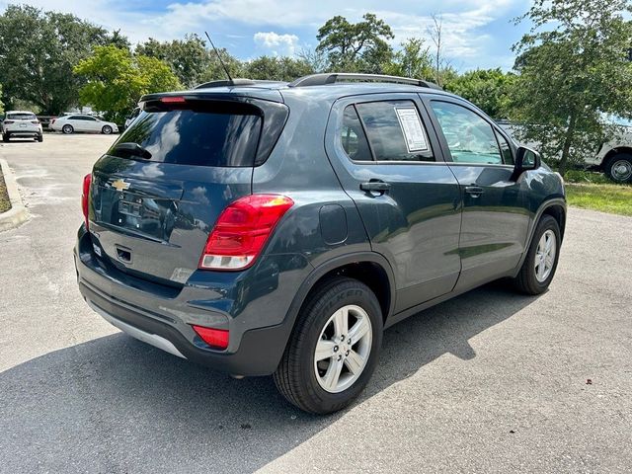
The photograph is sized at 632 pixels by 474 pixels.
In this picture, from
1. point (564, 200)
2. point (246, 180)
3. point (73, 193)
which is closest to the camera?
point (246, 180)

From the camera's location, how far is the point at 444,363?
343 cm

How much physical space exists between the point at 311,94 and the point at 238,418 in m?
1.85

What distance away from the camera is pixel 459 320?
4.18m

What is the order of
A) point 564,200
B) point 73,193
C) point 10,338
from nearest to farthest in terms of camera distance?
point 10,338 → point 564,200 → point 73,193

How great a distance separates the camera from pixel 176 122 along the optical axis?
2809mm

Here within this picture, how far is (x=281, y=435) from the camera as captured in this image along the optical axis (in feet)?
8.68

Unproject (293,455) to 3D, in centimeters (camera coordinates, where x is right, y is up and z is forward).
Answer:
(-11, -108, 249)

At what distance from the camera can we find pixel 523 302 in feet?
15.1

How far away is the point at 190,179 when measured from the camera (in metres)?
2.47

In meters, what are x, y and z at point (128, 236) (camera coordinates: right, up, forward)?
(-1.02, 0.00, 2.73)

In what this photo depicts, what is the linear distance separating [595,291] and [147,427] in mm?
4274

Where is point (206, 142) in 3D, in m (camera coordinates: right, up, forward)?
(-0.56, 0.48, 2.59)

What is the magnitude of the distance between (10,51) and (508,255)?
48.6 meters

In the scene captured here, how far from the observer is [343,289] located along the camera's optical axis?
106 inches

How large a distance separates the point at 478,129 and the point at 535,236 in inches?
47.1

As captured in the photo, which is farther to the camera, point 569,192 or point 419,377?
point 569,192

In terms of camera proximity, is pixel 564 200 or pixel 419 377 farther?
pixel 564 200

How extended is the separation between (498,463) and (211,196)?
74.6 inches

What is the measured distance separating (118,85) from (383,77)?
36.7 metres

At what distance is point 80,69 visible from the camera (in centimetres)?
3641

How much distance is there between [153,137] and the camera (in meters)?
2.90

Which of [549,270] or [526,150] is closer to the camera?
[526,150]
